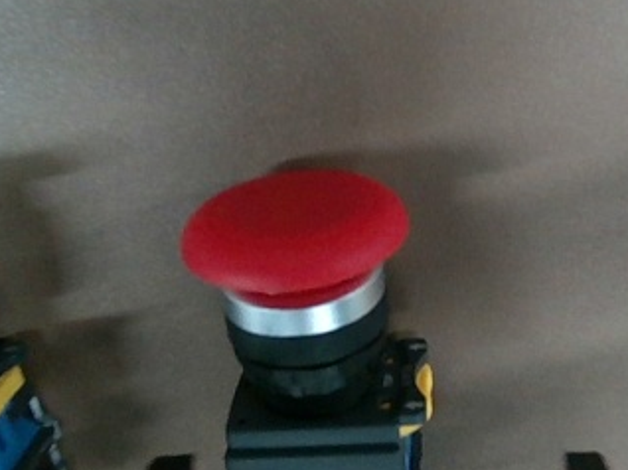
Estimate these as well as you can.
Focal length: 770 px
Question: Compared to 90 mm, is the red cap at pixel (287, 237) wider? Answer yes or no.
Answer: no

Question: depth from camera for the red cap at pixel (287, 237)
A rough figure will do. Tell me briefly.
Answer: The estimated depth of the red cap at pixel (287, 237) from the camera is 13 cm.

